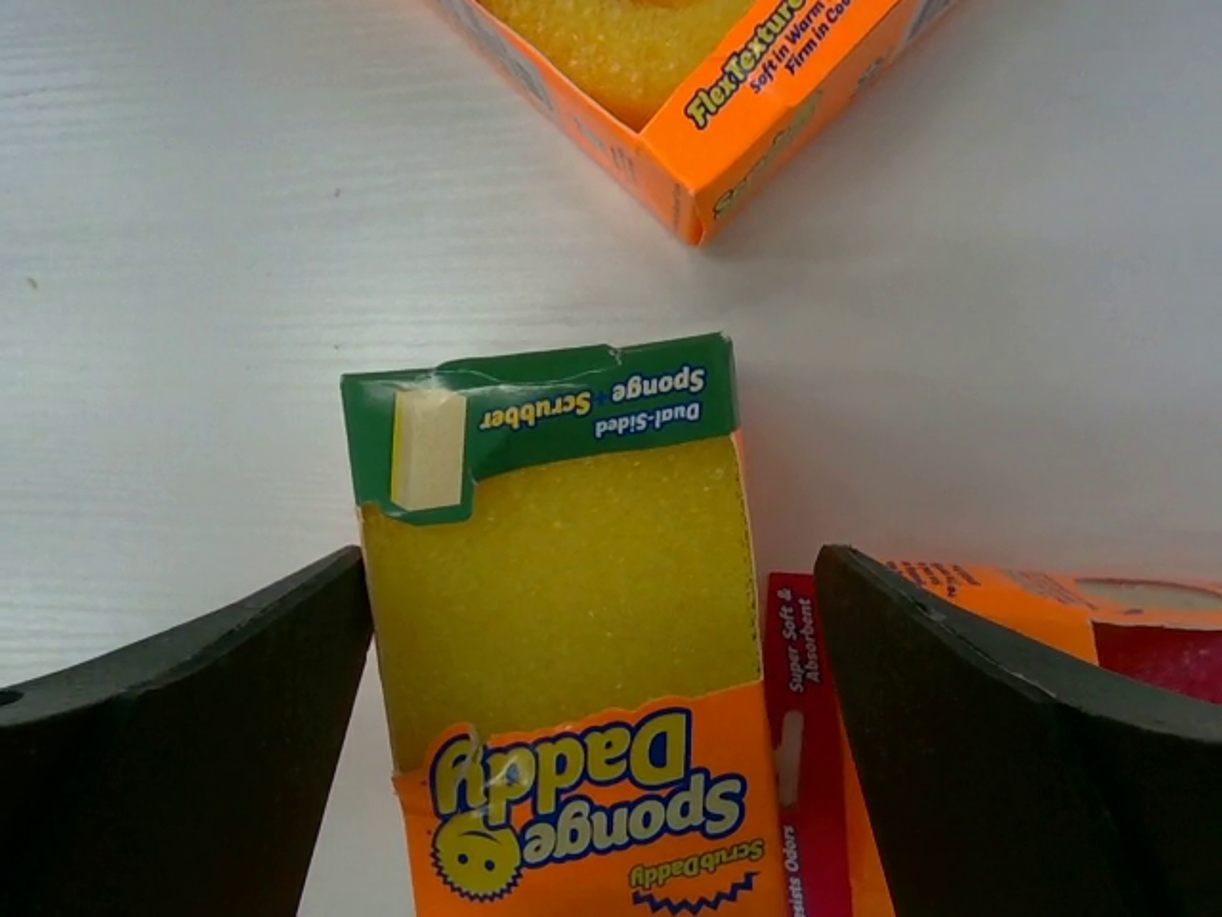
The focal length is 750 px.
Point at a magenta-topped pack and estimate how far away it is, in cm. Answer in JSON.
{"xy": [1137, 650], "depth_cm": 15.0}
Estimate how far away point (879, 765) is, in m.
0.118
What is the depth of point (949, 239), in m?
0.186
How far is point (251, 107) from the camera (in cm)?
20.1
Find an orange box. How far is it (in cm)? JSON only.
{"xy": [707, 77], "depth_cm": 14.7}
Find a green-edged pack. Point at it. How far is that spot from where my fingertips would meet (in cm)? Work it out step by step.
Where the fingertips would meet: pixel (592, 566), depth ≈ 14.9 cm
Green-edged pack: pixel (554, 631), depth ≈ 13.4 cm
Ahead = object depth - fingertip depth = 13.4 - 14.9 = -1.5 cm
Right of the fingertips ≈ -0.6 cm
Down from the fingertips ≈ 1.0 cm
Straight-line distance = sqrt(ahead^2 + right^2 + down^2) = sqrt((-1.5)^2 + (-0.6)^2 + 1.0^2) = 1.9 cm
